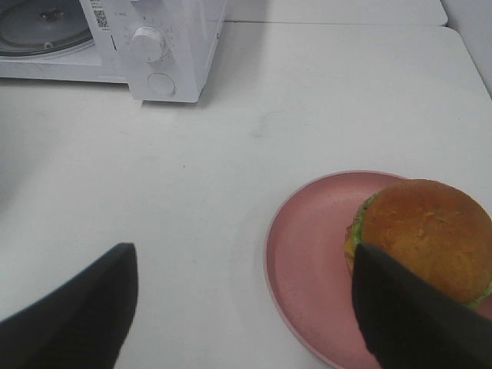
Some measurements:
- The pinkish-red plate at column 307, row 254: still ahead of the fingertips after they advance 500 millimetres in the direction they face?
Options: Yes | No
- No
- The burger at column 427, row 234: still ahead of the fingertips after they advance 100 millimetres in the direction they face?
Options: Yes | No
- Yes
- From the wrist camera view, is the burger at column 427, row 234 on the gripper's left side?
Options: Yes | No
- No
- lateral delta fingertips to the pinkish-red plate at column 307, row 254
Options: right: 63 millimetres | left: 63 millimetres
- right: 63 millimetres
